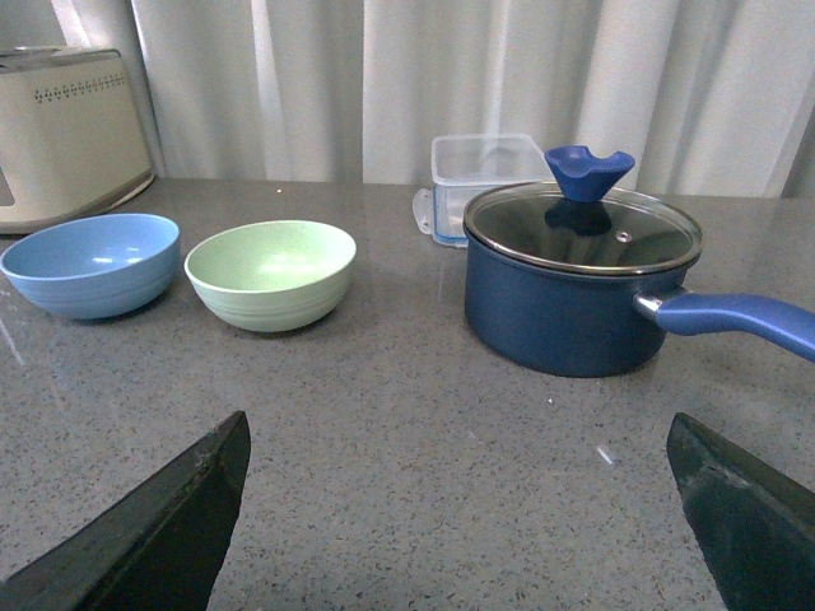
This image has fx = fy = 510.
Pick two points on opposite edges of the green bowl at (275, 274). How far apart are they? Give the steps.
Real size ≈ 12.6 cm
Edges: (187, 276), (350, 276)
Size in the image = 350 − 187 = 163 px
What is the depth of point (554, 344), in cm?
35.0
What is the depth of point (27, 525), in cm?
26.2
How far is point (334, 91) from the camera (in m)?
0.720
